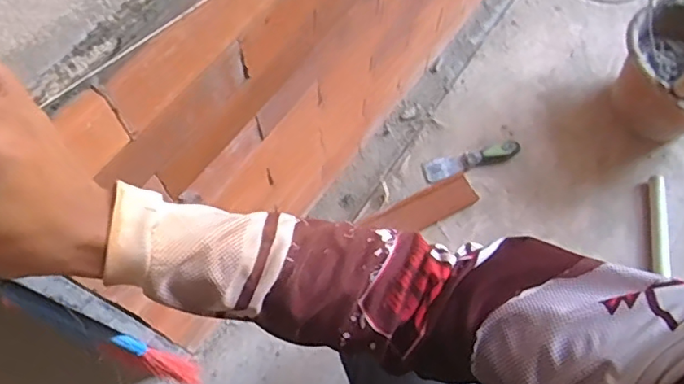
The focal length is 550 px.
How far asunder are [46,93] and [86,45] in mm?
41

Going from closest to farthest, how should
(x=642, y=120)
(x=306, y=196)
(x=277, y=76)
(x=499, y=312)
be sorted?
1. (x=499, y=312)
2. (x=277, y=76)
3. (x=306, y=196)
4. (x=642, y=120)

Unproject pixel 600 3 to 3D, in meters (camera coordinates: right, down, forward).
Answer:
(0.585, -0.427, 1.251)

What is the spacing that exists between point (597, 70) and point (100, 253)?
44.74 inches

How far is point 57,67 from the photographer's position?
1.204 feet

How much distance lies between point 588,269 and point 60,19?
36.6 cm

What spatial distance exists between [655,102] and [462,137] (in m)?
0.346

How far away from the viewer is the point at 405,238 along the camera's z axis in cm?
38.9

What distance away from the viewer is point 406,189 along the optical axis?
1051 millimetres

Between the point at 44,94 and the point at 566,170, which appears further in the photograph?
the point at 566,170

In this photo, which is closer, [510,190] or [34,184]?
[34,184]

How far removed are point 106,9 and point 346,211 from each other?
69.3 cm

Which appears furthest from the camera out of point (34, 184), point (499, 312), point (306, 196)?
point (306, 196)

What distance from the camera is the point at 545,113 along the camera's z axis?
1.103m

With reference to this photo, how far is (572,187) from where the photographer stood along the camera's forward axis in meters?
1.076

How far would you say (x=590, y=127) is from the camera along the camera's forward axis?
106.5cm

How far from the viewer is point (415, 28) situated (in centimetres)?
95.2

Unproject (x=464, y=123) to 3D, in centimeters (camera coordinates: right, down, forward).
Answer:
(24.8, -13.9, 112.0)

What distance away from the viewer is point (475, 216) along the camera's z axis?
1024mm

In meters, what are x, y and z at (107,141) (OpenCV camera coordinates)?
(-0.173, -0.037, 0.414)

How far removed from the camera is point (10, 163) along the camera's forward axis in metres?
0.260

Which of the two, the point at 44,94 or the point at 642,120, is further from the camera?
the point at 642,120

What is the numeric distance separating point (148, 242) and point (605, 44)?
1.157 metres
